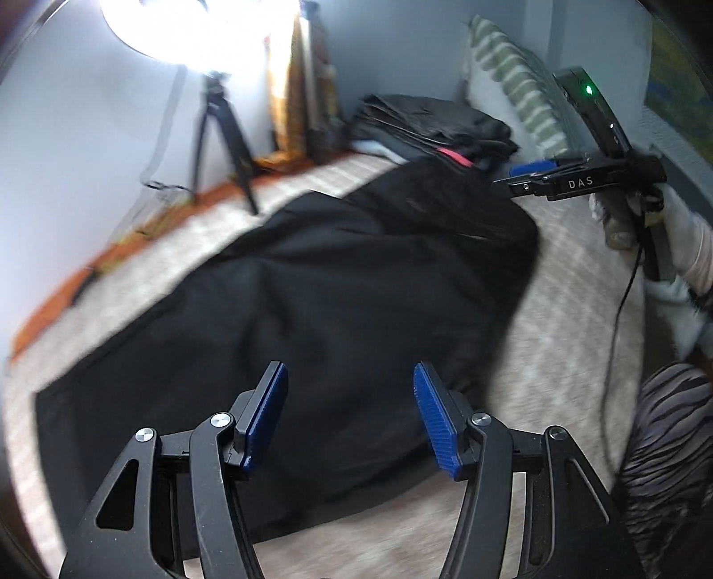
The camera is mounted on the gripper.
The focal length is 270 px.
### Measure the straight-line distance from the spot at (182, 389) to the checked bedspread seen at (575, 321).
[A] 38.9 cm [B] 77.7 cm [C] 55.0 cm
[A] 38.9 cm

### distance camera the tripod seen at (227, 133)
[A] 48.7 cm [B] 26.4 cm [C] 7.8 cm [D] 14.3 cm
[B] 26.4 cm

### Depth-wise, the spot at (376, 233) or the spot at (220, 212): which comes first?
[A] the spot at (376, 233) [B] the spot at (220, 212)
[A] the spot at (376, 233)

### Which object, the spot at (154, 170) or the checked bedspread seen at (575, 321), has more distance to the camera?
[A] the spot at (154, 170) [B] the checked bedspread seen at (575, 321)
[A] the spot at (154, 170)

### does the spot at (187, 423) exceed 11 cm in distance from the camera
[A] No [B] Yes
[B] Yes

### Estimate the distance that separates the spot at (187, 423) and the tripod seen at (227, 133).
[A] 30.9 cm [B] 58.8 cm
[A] 30.9 cm

### From where this photo was taken, how far away is the spot at (182, 389)?
[A] 7.8 cm [B] 16.6 cm
[B] 16.6 cm

